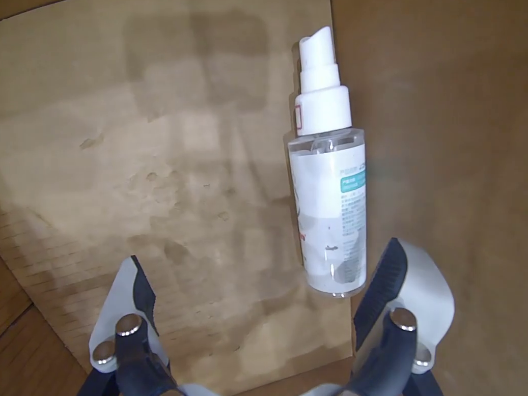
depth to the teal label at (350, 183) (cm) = 13
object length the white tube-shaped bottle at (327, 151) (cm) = 15
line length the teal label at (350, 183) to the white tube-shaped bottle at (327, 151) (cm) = 2
